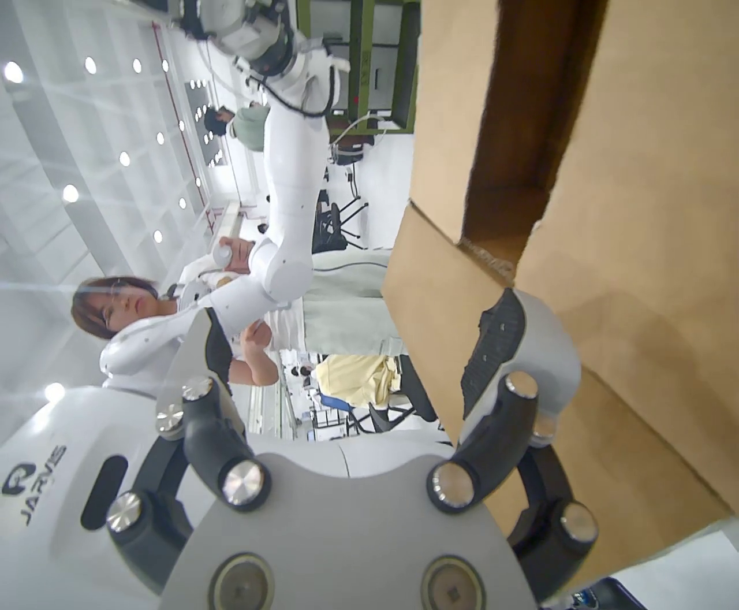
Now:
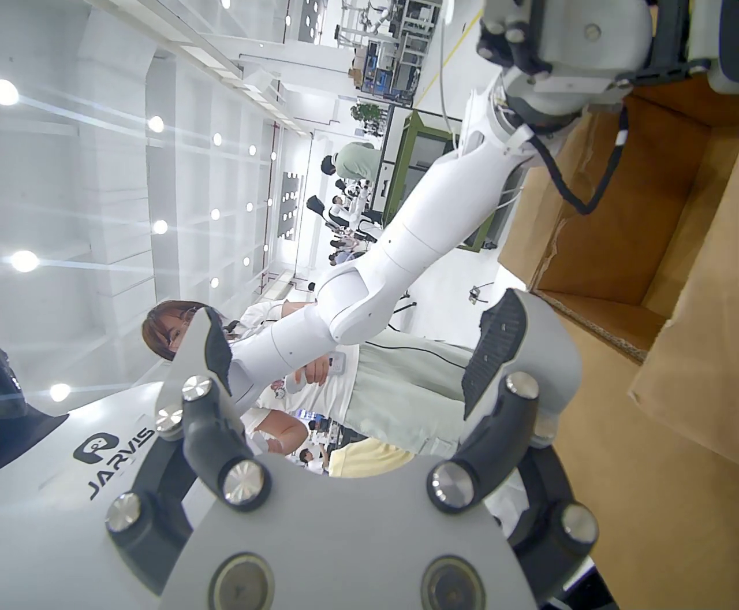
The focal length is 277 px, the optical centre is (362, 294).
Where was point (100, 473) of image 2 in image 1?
[28, 501]
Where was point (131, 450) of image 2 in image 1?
[49, 472]
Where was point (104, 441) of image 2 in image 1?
[23, 471]
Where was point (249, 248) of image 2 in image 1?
[180, 187]
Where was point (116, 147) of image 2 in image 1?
out of view
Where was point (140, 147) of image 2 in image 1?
[6, 107]
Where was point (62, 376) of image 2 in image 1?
[48, 375]
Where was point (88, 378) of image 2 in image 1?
[75, 367]
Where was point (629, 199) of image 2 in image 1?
[504, 58]
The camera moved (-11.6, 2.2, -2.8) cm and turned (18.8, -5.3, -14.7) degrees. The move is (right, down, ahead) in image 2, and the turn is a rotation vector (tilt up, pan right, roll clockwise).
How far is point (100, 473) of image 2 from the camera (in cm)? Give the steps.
Same point in image 1: (28, 501)
Lens distortion: too large to triangulate
Depth by eye ≈ 21.0 cm
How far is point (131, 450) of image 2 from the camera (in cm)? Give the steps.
Same point in image 1: (49, 472)
Lens distortion: too large to triangulate
Depth by eye ≈ 23.5 cm
